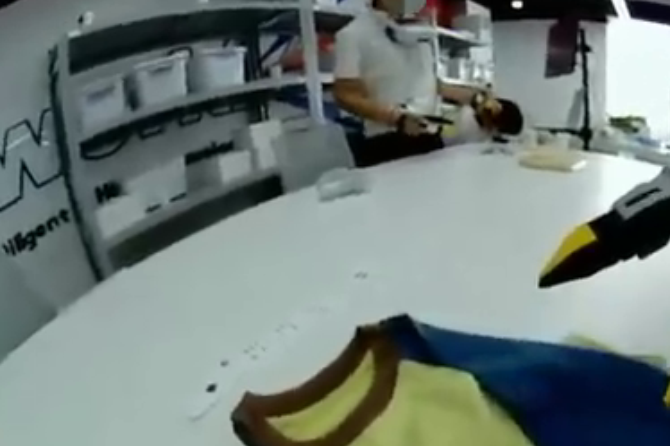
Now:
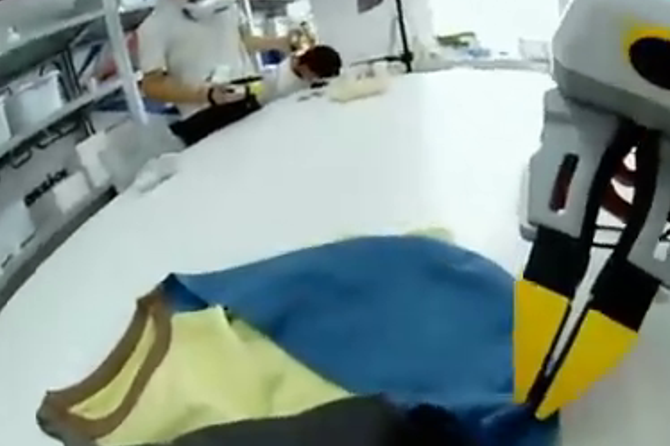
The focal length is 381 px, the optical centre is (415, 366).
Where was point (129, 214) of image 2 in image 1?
[307, 215]
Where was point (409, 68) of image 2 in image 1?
[586, 146]
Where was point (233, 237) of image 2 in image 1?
[452, 292]
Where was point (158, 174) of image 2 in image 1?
[345, 186]
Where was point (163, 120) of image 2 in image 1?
[340, 129]
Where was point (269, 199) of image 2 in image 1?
[484, 262]
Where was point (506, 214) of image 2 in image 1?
out of view
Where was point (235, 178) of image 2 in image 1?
[438, 222]
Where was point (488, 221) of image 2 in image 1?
out of view
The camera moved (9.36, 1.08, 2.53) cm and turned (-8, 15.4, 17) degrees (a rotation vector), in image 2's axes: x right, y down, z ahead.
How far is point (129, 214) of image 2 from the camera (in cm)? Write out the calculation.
Match in image 1: (307, 215)
Lens distortion: too large to triangulate
Estimated depth ≈ 53.8 cm
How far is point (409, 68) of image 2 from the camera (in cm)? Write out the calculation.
Match in image 1: (586, 146)
Lens distortion: too large to triangulate
Estimated depth ≈ 159.6 cm
